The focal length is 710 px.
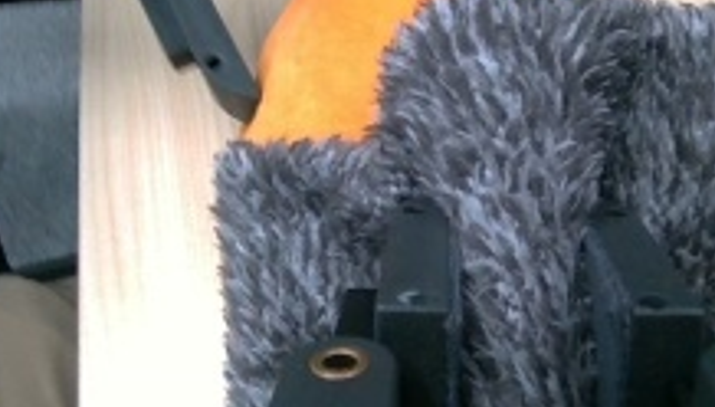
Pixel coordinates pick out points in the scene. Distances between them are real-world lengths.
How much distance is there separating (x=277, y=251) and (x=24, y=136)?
1.43 m

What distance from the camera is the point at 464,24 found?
84 mm

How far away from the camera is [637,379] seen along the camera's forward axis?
0.225 ft

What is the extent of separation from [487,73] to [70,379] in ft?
0.98

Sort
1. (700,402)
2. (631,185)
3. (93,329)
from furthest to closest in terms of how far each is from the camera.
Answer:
(93,329) > (631,185) > (700,402)

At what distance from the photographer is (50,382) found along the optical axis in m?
0.33

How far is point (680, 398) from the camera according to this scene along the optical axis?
0.07m

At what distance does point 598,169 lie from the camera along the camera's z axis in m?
0.09

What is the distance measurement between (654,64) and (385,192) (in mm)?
38

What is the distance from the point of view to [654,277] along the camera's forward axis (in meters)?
0.07

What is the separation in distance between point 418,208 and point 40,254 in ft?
3.97

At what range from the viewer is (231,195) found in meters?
0.09

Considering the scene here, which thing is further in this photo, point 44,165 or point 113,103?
point 44,165

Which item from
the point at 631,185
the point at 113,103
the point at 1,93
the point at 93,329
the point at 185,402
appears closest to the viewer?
the point at 631,185

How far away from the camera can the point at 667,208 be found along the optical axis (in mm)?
87

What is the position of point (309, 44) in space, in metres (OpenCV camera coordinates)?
(-0.008, -0.028, 0.125)

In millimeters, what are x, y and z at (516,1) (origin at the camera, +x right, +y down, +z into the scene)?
(19, -24, 83)

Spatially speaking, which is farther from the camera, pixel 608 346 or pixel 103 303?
pixel 103 303

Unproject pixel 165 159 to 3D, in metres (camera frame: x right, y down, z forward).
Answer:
(-0.074, -0.017, 0.289)

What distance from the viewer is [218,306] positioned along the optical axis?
0.785 ft

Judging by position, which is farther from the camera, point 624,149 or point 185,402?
point 185,402
